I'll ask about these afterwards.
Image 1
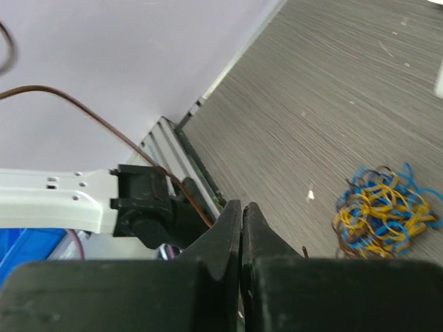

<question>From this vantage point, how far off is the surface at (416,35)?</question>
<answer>Measured from the camera, the surface at (416,35) is 36 cm away.</answer>
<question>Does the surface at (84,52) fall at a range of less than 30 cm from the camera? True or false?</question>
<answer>False.</answer>
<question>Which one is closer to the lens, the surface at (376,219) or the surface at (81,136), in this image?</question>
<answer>Between the surface at (376,219) and the surface at (81,136), the lens is nearest to the surface at (376,219).</answer>
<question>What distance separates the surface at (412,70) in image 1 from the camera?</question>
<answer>The surface at (412,70) in image 1 has a depth from the camera of 34 cm.</answer>
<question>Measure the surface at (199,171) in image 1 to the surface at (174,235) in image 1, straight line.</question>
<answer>Measured point to point, the surface at (199,171) in image 1 and the surface at (174,235) in image 1 are 16 cm apart.</answer>
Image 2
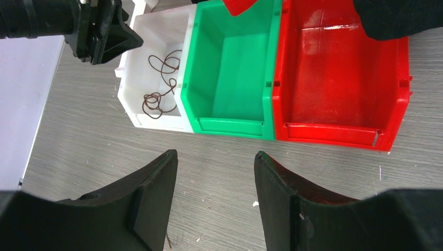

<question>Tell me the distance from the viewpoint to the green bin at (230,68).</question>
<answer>The green bin at (230,68) lies at roughly 36 cm from the camera.</answer>
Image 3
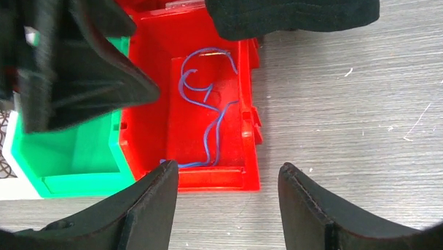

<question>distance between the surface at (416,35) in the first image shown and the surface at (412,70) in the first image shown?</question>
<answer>The vector from the surface at (416,35) in the first image shown to the surface at (412,70) in the first image shown has a length of 5 cm.</answer>
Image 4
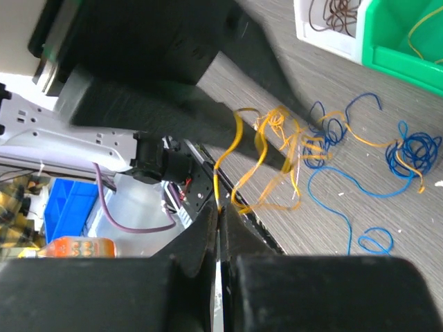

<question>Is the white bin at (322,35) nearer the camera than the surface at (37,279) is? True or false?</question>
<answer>False.</answer>
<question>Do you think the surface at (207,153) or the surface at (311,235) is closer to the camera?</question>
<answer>Checking the surface at (207,153) against the surface at (311,235), the one with less depth is the surface at (311,235).</answer>
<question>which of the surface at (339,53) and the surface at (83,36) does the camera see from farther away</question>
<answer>Of the surface at (339,53) and the surface at (83,36), the one with the larger depth is the surface at (339,53).</answer>
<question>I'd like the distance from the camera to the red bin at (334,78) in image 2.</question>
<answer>The depth of the red bin at (334,78) in image 2 is 29 cm.</answer>
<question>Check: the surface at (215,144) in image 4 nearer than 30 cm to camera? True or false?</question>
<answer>True.</answer>
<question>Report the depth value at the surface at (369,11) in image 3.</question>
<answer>Seen from the camera, the surface at (369,11) in image 3 lies at a depth of 21 cm.</answer>
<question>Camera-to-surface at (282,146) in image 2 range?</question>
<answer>Looking through the camera, the surface at (282,146) in image 2 is about 31 cm away.</answer>
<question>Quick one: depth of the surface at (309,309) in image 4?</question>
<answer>The surface at (309,309) in image 4 is at a depth of 3 cm.</answer>
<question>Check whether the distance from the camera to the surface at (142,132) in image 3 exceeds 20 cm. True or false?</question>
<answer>True.</answer>
